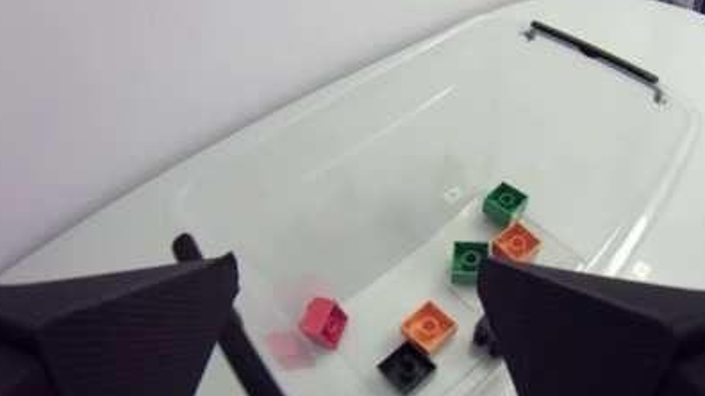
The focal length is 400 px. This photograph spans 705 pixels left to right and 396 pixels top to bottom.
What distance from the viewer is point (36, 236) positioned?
0.449 metres

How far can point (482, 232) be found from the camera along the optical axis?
0.365 meters

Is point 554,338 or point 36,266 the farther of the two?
point 36,266

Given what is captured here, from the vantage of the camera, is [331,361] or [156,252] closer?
[331,361]

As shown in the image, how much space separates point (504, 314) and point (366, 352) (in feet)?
0.791

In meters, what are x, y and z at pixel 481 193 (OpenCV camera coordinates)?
(0.129, -0.003, 0.392)

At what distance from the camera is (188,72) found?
45.4 centimetres

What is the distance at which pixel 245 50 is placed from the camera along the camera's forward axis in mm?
480

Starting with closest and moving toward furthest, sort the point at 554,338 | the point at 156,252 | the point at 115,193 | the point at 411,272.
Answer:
the point at 554,338, the point at 411,272, the point at 156,252, the point at 115,193

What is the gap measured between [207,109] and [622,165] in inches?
18.61

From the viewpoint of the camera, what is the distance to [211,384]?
311 millimetres

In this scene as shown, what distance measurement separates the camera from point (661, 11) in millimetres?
586

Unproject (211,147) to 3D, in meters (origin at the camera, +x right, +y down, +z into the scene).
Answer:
(-0.191, -0.066, 0.521)

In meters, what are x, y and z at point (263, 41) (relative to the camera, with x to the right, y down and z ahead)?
(-0.116, -0.200, 0.485)

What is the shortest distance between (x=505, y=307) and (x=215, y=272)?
7.2 cm

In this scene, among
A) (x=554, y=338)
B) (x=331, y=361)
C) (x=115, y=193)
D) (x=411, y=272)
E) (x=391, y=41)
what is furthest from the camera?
(x=391, y=41)

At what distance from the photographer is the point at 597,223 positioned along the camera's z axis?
343 millimetres

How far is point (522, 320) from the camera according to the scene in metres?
0.084

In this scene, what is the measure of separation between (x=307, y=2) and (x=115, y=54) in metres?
0.255

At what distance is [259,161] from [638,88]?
24.6 cm

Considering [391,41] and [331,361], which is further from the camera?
[391,41]

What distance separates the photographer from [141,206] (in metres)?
0.470

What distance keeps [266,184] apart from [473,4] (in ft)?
1.911
